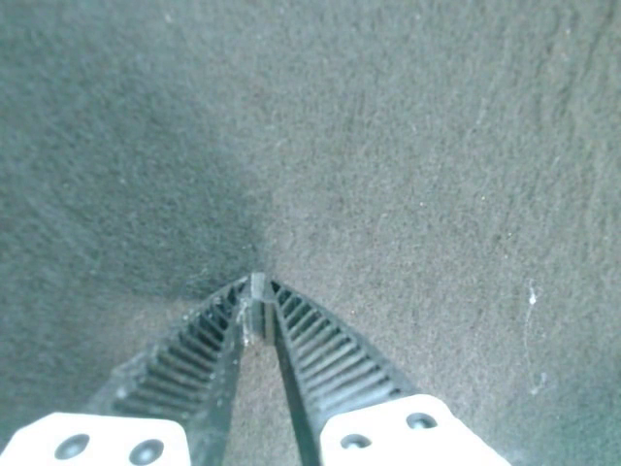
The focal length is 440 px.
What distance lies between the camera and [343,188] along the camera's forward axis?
0.563 ft

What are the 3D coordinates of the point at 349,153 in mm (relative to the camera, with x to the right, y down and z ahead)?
(15, -31, 170)

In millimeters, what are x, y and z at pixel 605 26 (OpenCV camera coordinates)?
(115, -80, 170)

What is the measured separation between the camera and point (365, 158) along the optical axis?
171 millimetres

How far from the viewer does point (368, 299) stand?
0.18 m

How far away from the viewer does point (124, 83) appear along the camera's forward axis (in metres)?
0.16

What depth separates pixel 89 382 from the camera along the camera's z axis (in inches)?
6.14

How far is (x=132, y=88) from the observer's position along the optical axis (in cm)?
15.8

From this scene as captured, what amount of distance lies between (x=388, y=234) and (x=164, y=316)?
0.298 ft

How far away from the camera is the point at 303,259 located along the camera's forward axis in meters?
0.17

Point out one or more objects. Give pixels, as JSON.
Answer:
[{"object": "black table cloth", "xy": [408, 146]}]

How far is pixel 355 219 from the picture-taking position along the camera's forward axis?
0.17 meters
